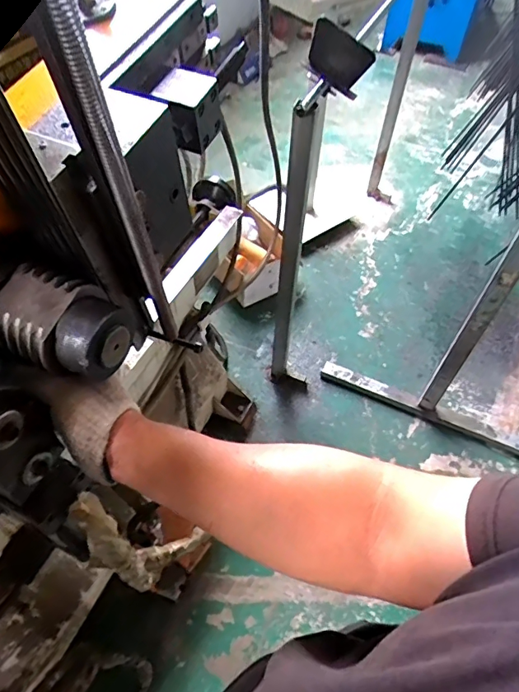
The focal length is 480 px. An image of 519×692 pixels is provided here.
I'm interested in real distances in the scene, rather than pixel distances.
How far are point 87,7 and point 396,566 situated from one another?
62.9cm

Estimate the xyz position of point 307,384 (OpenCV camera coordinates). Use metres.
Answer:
(0.184, 0.146, 1.842)

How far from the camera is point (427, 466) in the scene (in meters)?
1.650

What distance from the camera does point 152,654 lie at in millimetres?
1270

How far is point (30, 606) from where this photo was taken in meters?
1.089

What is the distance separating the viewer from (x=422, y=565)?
324 millimetres

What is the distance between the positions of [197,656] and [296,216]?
1.216m

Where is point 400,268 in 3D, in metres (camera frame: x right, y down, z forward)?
(0.667, -0.368, 2.281)

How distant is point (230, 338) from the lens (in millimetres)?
1971

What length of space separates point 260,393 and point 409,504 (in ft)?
4.773

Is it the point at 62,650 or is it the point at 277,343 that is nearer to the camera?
the point at 62,650

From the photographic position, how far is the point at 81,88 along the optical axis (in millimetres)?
289

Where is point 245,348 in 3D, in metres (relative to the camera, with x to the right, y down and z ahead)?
(-0.055, 0.008, 1.958)

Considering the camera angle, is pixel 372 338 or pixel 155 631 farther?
pixel 372 338

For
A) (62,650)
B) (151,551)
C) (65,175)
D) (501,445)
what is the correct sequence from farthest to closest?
1. (501,445)
2. (62,650)
3. (151,551)
4. (65,175)

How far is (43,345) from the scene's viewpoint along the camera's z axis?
0.402 m

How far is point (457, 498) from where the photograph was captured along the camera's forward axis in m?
0.331

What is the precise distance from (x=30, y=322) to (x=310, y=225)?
6.745ft

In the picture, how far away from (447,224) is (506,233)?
1.164 ft

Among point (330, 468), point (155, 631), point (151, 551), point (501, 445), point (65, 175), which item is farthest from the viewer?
point (501, 445)

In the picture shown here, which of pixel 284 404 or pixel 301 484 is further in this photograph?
pixel 284 404

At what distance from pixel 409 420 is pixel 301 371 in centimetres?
43.3

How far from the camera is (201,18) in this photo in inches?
22.35
